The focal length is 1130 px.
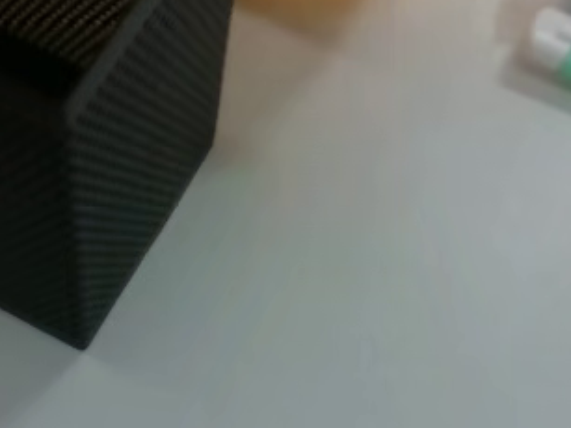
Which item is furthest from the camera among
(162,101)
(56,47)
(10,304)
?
(56,47)

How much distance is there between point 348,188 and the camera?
30.7 centimetres

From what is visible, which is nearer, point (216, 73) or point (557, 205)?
point (216, 73)

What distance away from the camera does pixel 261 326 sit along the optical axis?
0.28 m

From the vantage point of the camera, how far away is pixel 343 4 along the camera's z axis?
33.6 centimetres

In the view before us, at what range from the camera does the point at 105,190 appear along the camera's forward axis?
9.01 inches

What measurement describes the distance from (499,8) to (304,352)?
0.405ft

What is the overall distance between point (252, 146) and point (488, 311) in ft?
0.25

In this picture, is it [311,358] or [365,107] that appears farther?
[365,107]

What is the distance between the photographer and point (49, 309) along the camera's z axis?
0.862ft

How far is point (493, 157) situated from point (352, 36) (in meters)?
0.05

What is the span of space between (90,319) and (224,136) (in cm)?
7.0

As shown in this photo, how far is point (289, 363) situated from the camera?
280 millimetres

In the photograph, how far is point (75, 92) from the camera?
18.4 cm

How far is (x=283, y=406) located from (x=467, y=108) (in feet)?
0.34

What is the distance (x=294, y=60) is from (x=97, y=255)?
10.5 cm

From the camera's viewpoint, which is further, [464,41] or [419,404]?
[464,41]

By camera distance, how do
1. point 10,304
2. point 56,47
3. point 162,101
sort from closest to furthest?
1. point 162,101
2. point 10,304
3. point 56,47

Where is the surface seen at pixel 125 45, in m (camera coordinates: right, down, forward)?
(-0.028, -0.029, 0.196)

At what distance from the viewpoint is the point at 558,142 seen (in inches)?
12.65

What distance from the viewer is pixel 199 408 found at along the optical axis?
272 millimetres

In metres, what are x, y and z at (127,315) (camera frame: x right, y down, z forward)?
(-0.040, 0.025, 0.281)

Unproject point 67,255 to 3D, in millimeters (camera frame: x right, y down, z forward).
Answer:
(-45, 9, 233)
